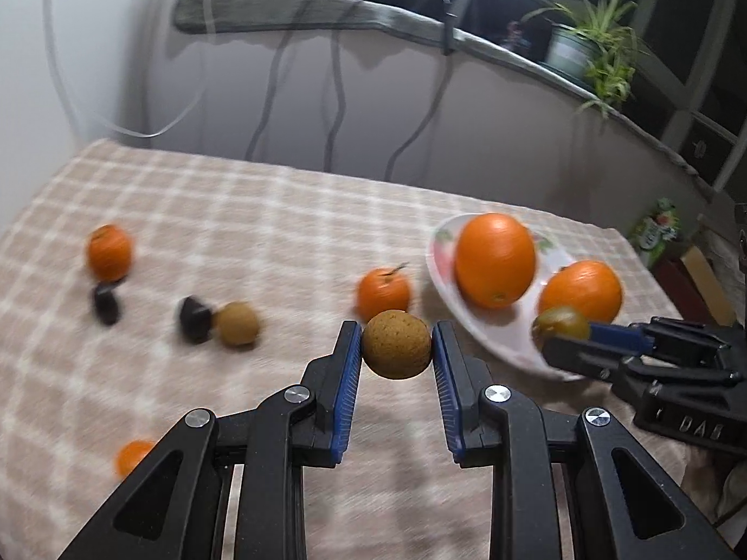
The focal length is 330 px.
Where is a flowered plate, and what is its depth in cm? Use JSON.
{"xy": [504, 331], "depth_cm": 24.2}
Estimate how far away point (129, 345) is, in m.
0.141
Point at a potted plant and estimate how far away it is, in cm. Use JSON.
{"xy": [592, 52], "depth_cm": 49.0}
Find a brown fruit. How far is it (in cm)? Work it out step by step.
Position in the image: (396, 341)
Edges: (396, 310), (396, 379)
Size in the image = 379 − 310 = 69 px
Physical size ≈ 2.5 cm
Distance from the camera = focal length × physical size / size in the image = 330 × 2.5 / 69 = 12.0 cm
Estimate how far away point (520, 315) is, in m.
0.261
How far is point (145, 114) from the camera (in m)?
0.400
